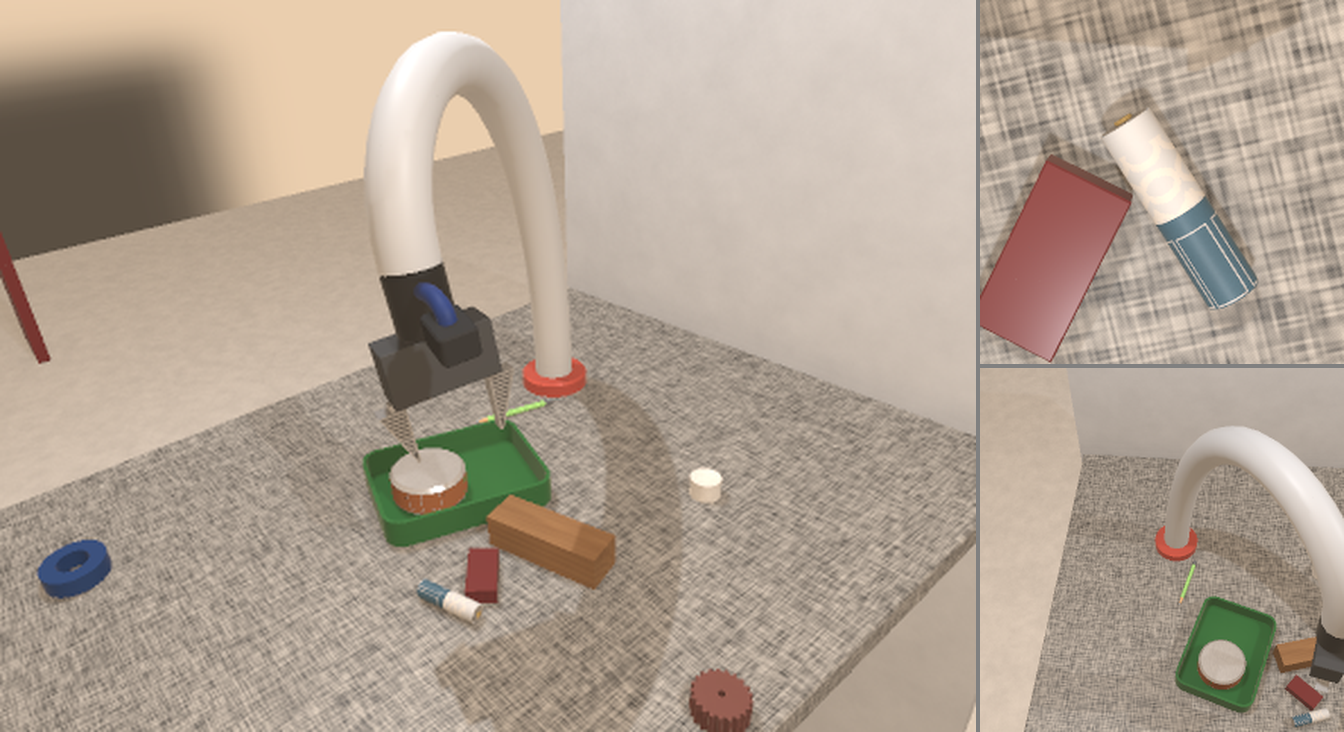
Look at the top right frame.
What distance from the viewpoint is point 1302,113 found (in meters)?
0.289

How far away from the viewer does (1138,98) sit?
0.939ft

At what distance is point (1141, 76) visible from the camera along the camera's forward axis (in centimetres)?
28.5

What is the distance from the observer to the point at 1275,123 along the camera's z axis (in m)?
0.289

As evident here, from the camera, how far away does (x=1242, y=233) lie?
294mm

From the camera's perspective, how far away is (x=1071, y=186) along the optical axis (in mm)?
273
